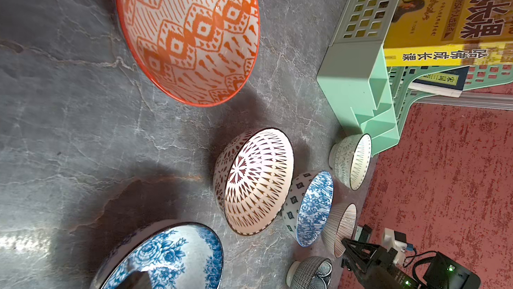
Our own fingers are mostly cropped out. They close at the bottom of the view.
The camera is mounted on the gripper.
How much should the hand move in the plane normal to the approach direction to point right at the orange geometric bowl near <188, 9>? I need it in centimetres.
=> left: 6, then up: 9
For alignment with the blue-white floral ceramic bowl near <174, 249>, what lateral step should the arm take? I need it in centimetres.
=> left: 8
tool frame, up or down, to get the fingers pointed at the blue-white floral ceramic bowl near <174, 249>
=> down
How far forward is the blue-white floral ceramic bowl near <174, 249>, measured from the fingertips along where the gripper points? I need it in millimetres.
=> 108
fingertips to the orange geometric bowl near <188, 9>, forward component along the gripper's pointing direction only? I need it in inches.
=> 7
